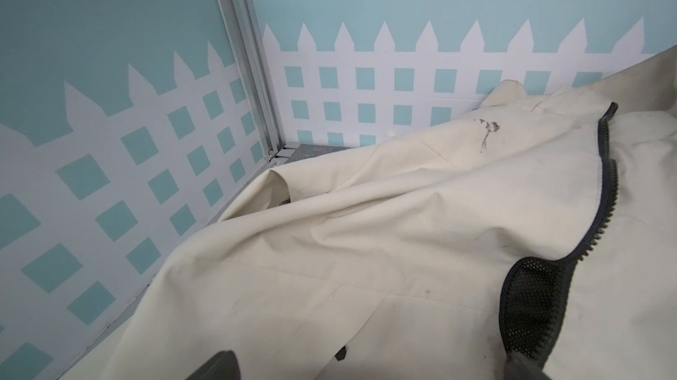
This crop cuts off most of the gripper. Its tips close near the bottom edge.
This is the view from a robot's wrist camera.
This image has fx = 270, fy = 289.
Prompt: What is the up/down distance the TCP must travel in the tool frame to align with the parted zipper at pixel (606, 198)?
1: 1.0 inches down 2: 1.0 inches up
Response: 2: 1.0 inches up

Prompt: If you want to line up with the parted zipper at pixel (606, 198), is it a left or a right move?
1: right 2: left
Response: 1: right

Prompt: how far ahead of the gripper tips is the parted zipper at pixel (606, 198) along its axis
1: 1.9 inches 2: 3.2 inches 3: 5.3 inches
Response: 2: 3.2 inches

